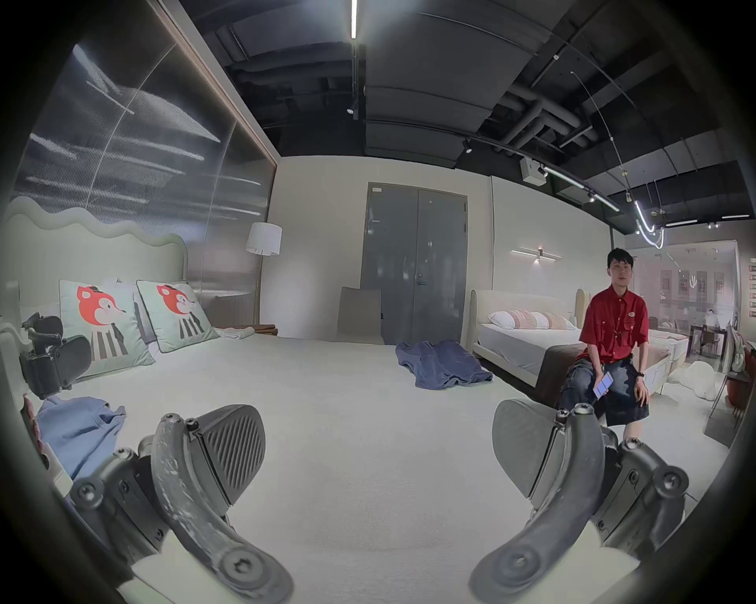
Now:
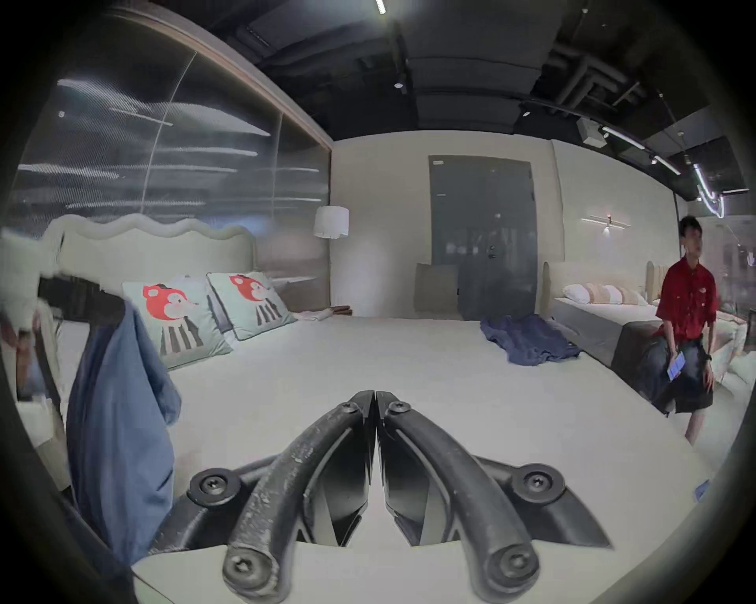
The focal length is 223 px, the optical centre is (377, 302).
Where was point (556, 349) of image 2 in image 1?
[466, 374]
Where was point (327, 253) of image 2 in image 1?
[259, 269]
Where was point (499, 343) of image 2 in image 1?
[410, 368]
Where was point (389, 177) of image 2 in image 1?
[328, 199]
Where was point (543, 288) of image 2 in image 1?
[470, 314]
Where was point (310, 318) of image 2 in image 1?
[231, 336]
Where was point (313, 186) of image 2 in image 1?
[253, 199]
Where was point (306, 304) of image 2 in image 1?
[233, 320]
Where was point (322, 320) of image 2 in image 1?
[243, 338]
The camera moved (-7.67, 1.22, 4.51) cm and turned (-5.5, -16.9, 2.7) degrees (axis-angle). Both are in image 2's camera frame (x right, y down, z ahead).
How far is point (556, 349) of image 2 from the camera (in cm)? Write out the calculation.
Match in image 1: (466, 374)
Lens distortion: too large to triangulate
Estimated depth: about 62.6 cm
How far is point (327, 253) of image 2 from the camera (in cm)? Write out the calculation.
Match in image 1: (259, 269)
Lens distortion: too large to triangulate
Estimated depth: about 292.0 cm
